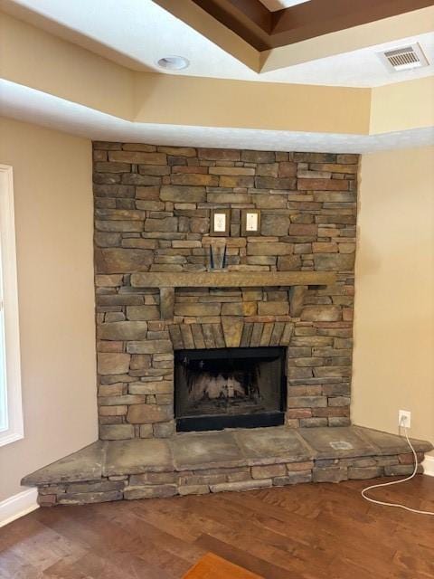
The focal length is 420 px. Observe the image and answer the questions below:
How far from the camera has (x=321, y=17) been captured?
198cm

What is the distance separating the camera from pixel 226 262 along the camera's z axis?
291 cm

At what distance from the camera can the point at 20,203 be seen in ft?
7.75

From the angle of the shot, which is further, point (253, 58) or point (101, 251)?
point (101, 251)

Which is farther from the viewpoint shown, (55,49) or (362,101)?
(362,101)

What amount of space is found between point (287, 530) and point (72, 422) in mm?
1456

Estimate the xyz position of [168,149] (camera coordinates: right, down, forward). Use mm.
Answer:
(-316, -913, 2773)

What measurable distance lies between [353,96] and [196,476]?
243 centimetres

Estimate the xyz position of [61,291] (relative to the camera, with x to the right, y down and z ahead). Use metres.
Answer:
(-0.96, 0.01, 2.62)

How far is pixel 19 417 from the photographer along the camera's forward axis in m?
2.42

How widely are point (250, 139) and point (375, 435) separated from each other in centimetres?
219

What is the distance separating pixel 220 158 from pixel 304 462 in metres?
2.06

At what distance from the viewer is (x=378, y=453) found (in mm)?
2781

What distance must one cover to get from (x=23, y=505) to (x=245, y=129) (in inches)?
97.2

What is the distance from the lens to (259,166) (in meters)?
2.89

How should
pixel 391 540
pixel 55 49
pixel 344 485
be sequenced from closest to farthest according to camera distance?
pixel 55 49
pixel 391 540
pixel 344 485

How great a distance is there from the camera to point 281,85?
7.68 ft

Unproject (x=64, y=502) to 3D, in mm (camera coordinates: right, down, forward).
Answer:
(-895, 1250, 2490)

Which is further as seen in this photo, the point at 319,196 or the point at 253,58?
the point at 319,196

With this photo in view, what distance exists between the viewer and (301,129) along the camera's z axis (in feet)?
7.93

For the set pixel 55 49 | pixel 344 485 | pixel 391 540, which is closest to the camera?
pixel 55 49

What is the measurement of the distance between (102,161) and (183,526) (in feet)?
7.25

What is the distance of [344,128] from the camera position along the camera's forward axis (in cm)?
246
